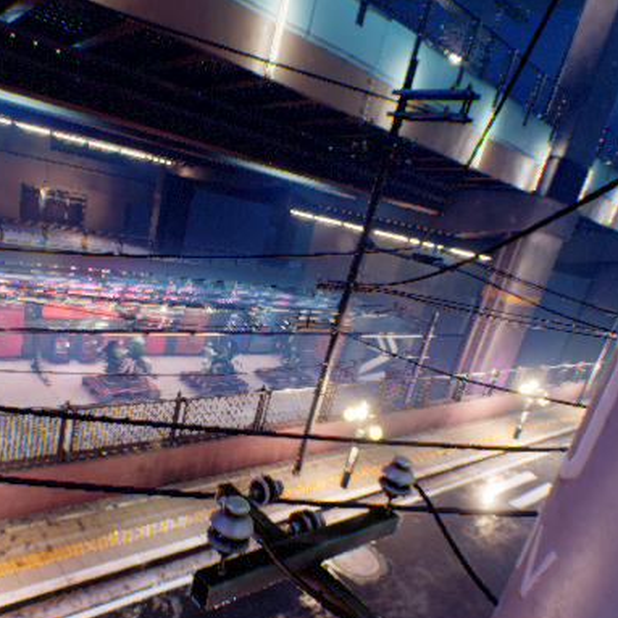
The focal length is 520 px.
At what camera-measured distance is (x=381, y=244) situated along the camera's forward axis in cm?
4101

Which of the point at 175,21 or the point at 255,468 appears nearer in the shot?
the point at 175,21

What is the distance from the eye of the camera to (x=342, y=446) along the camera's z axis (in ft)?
51.8

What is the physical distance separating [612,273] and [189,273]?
2721 centimetres

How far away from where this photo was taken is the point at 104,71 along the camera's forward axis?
1328cm

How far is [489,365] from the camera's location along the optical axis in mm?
25449

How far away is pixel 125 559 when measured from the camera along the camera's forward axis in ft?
28.2

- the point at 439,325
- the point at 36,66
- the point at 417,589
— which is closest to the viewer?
the point at 417,589

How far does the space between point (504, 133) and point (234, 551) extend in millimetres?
21908

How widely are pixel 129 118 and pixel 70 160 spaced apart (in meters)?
40.2

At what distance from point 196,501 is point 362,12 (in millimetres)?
12784

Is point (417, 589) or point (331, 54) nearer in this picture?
point (417, 589)

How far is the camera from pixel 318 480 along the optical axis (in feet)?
44.3

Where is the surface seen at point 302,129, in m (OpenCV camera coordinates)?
(-0.38, -6.06, 18.57)

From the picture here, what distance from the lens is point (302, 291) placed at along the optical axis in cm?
4059

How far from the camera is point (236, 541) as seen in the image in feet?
4.99

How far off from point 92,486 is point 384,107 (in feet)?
50.3

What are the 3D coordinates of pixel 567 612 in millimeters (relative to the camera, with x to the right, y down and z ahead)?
(502, 604, 1048)

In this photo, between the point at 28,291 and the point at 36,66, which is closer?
the point at 36,66

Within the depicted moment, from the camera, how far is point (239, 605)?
863 cm

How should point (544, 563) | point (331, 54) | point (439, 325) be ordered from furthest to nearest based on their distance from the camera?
point (439, 325) > point (331, 54) > point (544, 563)

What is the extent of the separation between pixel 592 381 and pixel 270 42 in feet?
91.4

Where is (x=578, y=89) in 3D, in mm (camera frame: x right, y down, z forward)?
(10467, -8569, 23334)
